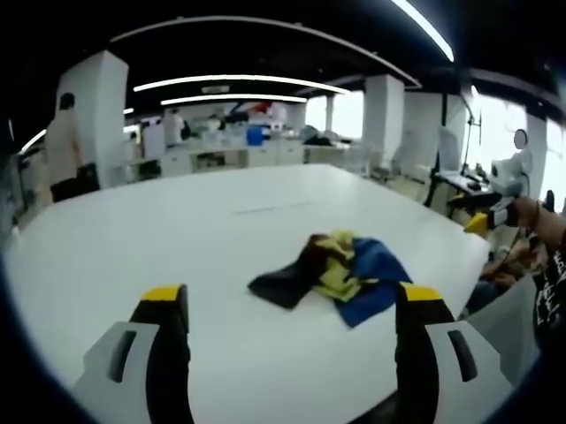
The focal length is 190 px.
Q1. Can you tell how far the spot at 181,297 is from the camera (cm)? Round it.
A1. Roughly 8cm from the viewpoint.

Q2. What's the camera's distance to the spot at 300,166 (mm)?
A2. Somewhere near 1228mm.

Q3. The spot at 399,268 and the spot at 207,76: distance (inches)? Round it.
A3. Close to 207in.

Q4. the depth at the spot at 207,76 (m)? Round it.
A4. Roughly 3.55m from the viewpoint.

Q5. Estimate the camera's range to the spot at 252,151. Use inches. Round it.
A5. It's roughly 91in from the lens.

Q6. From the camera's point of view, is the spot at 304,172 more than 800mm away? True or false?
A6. True

